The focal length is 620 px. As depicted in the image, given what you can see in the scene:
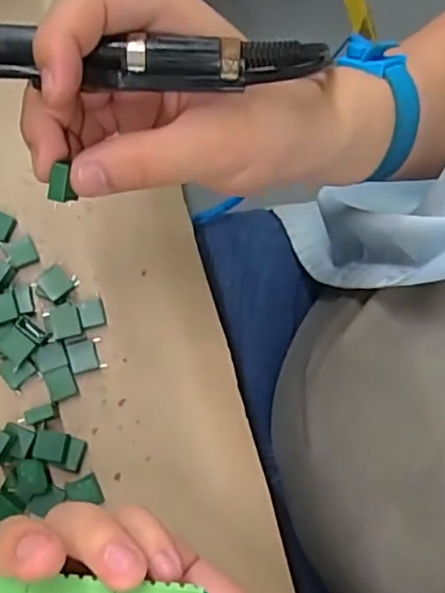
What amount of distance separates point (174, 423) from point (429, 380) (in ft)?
0.463

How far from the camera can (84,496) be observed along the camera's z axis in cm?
33.1

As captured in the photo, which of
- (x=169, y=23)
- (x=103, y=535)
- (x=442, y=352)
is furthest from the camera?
(x=442, y=352)

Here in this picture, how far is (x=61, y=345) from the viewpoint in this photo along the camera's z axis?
347mm

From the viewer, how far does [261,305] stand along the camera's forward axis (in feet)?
1.816

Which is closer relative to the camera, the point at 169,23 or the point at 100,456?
the point at 169,23

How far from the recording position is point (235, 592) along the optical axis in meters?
0.253

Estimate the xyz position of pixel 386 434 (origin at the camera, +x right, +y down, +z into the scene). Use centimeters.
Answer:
(8.3, 7.0, 31.9)

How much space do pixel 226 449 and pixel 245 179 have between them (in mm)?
156

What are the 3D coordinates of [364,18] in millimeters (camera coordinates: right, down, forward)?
(295, -583, 1334)

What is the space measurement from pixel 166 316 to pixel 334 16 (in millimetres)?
1298

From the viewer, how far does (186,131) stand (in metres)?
0.264

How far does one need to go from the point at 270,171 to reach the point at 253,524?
0.629 ft

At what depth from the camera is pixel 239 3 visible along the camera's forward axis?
4.437 ft

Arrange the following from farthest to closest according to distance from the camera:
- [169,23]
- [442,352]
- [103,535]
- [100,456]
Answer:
[100,456]
[442,352]
[169,23]
[103,535]

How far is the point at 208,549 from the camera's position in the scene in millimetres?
336

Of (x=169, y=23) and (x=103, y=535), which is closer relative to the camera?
(x=103, y=535)

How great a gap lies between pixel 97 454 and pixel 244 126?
19.4 cm

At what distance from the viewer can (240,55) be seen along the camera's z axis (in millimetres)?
250

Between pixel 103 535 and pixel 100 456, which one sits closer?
pixel 103 535

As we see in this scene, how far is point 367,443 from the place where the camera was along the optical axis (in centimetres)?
33.2

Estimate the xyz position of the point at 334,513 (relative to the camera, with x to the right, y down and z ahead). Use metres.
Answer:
(0.066, 0.129, 0.370)

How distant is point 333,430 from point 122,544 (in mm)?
174
